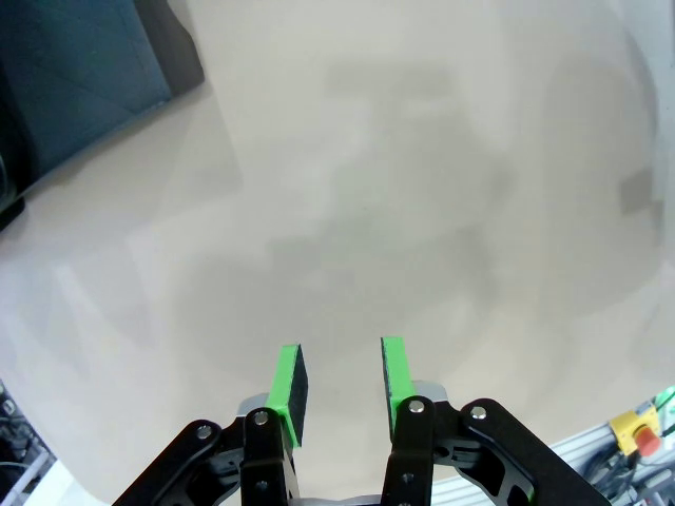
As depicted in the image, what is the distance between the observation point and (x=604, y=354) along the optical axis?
0.287 m

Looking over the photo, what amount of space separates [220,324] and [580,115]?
322 millimetres

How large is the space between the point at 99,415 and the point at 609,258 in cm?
53.6

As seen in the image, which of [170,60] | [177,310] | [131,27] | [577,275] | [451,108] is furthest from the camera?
[177,310]

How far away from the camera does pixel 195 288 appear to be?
11.43 inches

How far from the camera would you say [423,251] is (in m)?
0.268

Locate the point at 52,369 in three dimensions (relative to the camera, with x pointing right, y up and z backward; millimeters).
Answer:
(-329, -127, -341)

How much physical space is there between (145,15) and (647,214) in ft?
1.265

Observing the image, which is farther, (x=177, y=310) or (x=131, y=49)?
(x=177, y=310)

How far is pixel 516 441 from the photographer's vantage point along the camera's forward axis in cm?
8.3

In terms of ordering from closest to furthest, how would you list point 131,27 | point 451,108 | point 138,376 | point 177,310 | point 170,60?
point 131,27
point 170,60
point 451,108
point 177,310
point 138,376

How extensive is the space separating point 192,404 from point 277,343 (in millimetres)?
120

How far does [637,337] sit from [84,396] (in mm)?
581

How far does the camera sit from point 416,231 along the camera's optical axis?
10.38 inches

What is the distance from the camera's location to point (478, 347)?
29.0 cm

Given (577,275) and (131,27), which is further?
(577,275)

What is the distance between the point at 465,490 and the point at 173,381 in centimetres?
50.5

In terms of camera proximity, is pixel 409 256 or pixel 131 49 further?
pixel 409 256

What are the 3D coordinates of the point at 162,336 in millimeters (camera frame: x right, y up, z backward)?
(-154, -68, -309)

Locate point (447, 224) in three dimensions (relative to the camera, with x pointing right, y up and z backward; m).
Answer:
(0.077, 0.025, -0.260)

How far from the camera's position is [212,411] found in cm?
33.3

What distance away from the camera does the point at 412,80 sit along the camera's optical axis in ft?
0.754

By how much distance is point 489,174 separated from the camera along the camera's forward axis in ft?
0.808
